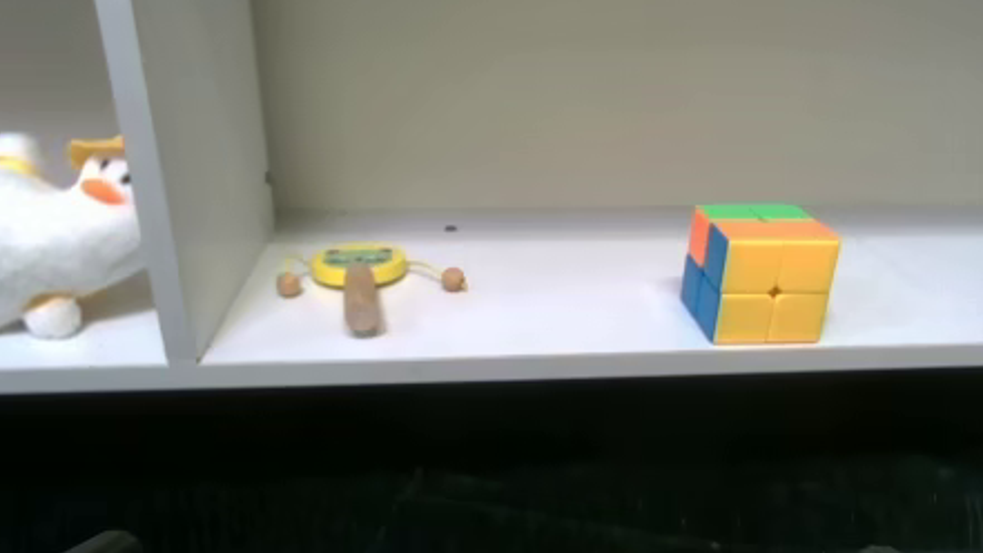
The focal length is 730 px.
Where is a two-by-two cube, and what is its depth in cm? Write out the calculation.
Pixel: (758, 275)
Edge pixels: (685, 274), (832, 274)
Span in pixels = 832 - 685 = 147 px
Physical span ≈ 6.7 cm
Depth = focal length * physical span / span in pixels = 730 * 6.7 / 147 = 33.3 cm
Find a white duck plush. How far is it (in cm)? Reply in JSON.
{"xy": [1, 244], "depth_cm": 30.0}
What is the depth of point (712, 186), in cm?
50.3
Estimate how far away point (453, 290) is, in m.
0.38
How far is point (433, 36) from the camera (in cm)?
44.3
